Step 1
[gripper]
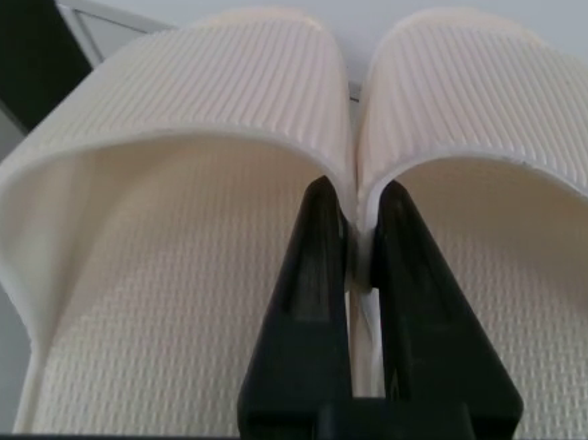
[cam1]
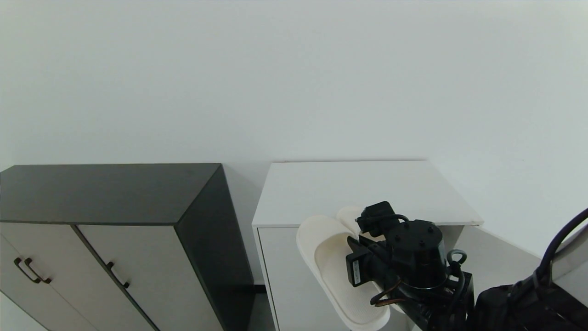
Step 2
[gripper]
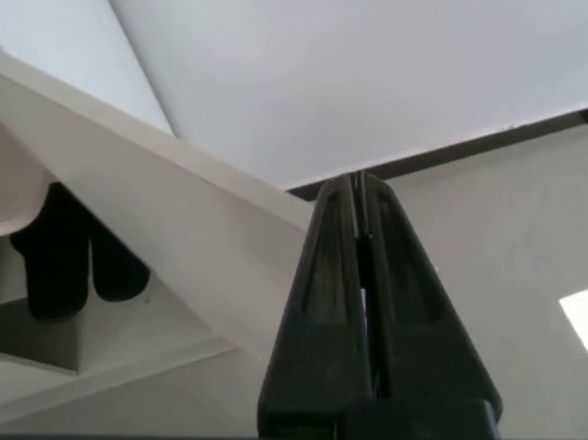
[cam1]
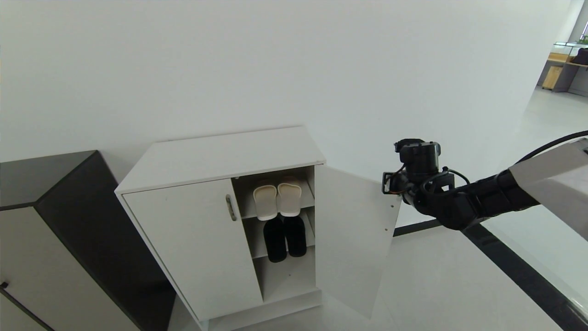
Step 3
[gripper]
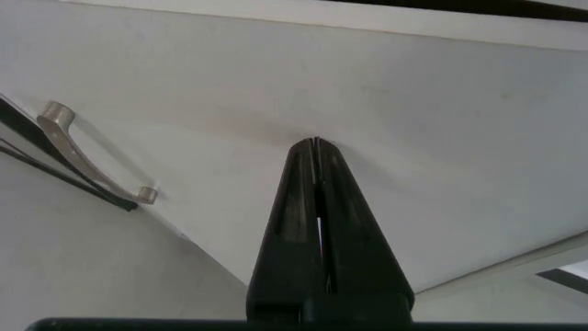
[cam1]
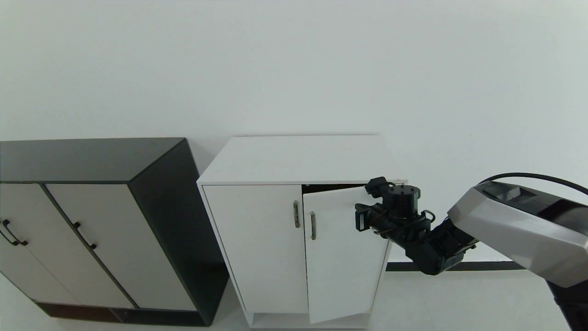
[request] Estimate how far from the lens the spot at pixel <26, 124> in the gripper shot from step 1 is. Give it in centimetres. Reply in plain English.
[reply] Its depth is about 54.9cm.
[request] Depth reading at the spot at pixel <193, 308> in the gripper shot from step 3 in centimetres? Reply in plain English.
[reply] Approximately 78.1cm.
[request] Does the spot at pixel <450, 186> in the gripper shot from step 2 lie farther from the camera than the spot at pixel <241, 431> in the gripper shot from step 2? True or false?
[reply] True
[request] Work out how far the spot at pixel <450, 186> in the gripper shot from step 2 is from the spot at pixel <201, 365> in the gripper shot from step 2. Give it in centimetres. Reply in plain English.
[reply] Close to 66.1cm.
